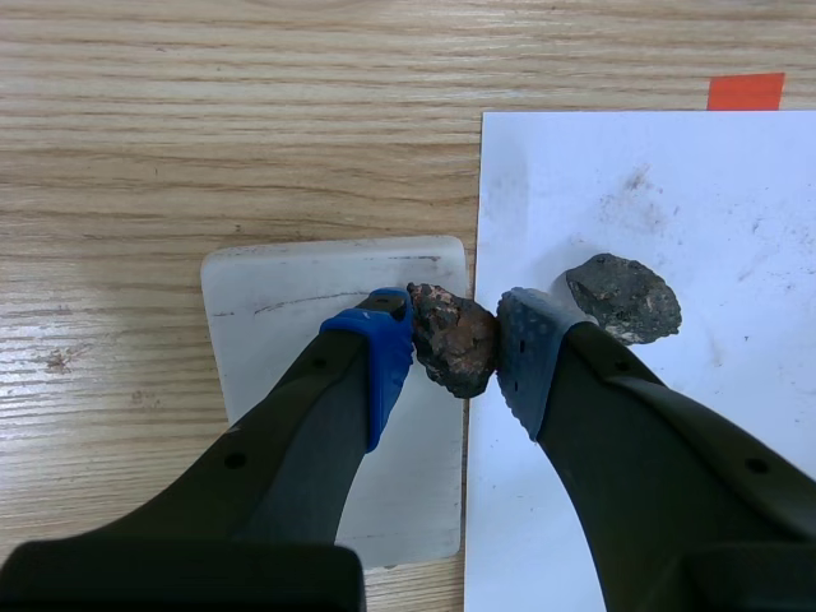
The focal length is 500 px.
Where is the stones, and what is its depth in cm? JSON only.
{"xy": [624, 297], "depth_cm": 12.3}
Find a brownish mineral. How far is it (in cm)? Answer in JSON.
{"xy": [453, 339], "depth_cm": 12.8}
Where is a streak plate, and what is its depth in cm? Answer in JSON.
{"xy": [295, 320], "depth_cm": 11.8}
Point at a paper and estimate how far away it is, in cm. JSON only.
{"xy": [689, 167], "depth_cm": 13.1}
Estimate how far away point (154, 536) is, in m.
0.060
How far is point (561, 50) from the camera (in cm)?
11.6
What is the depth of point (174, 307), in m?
0.127
